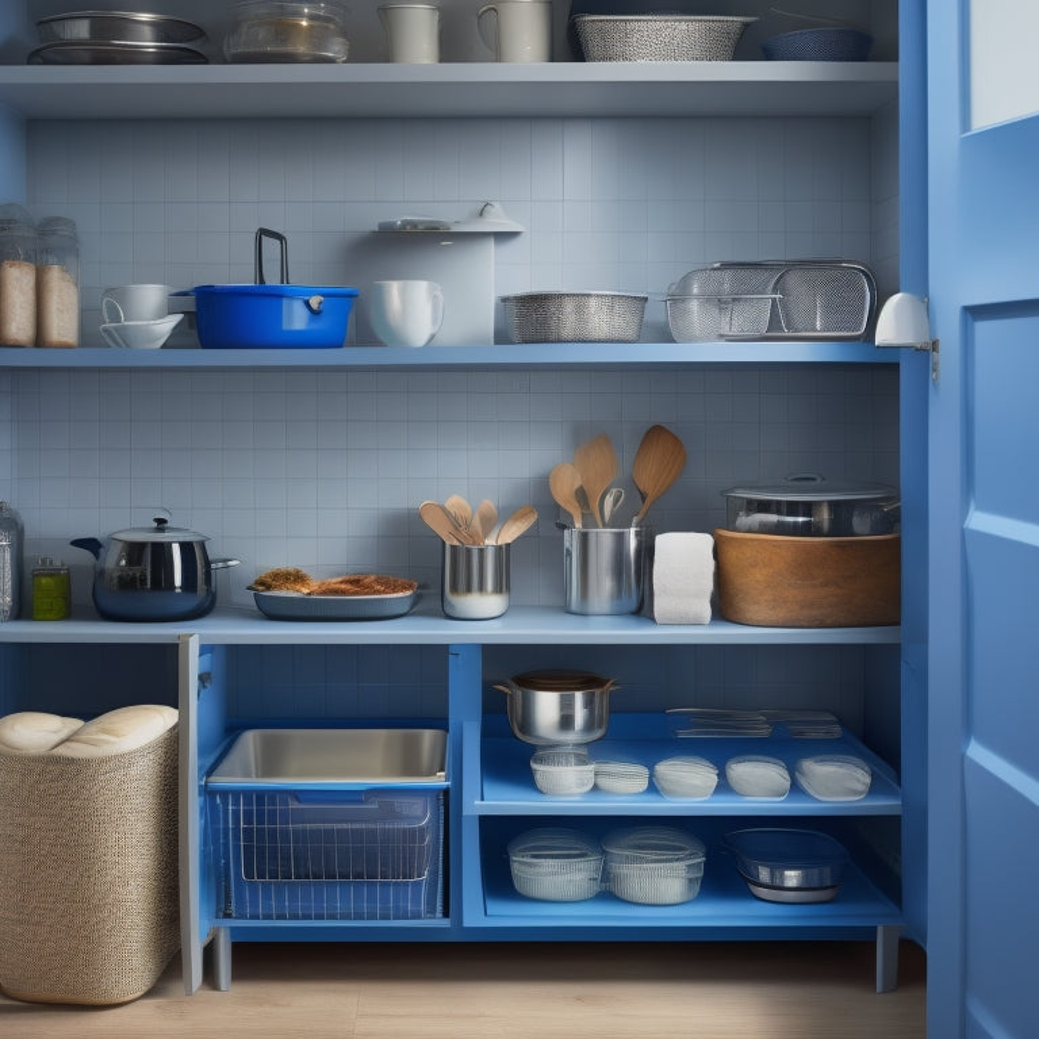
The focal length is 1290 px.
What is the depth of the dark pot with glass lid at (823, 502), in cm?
250.8
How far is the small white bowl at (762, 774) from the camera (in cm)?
244.9
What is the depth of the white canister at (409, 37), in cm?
254.9
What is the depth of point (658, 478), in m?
2.781
